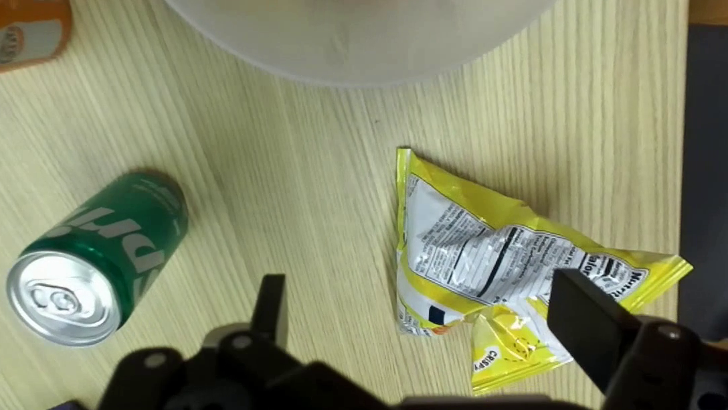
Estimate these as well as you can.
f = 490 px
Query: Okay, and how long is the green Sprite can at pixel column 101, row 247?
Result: 11 cm
